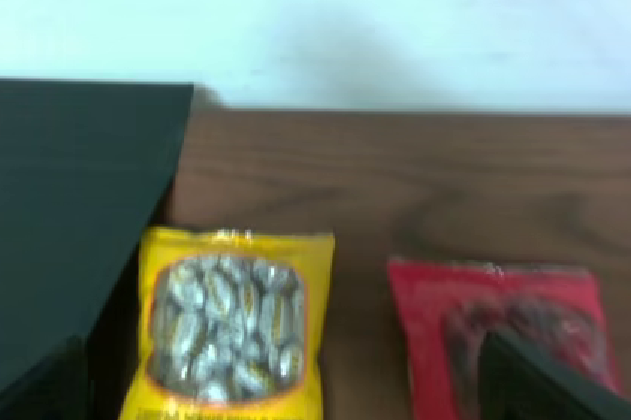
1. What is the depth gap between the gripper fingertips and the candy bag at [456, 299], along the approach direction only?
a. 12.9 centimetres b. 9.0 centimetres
a
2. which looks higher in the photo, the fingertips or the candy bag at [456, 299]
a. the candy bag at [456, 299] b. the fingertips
a
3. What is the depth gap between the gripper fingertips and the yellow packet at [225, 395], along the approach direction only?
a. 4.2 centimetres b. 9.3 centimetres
b
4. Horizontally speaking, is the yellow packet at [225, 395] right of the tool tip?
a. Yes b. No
b
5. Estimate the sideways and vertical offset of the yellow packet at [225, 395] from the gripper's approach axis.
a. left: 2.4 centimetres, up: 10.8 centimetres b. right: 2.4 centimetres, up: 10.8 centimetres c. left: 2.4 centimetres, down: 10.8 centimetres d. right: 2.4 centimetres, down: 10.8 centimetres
c
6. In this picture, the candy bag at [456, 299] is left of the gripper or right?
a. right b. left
a
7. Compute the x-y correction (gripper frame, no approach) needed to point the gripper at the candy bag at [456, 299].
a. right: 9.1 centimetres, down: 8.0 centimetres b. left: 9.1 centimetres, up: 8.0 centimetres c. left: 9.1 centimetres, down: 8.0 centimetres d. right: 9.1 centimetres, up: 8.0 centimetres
a
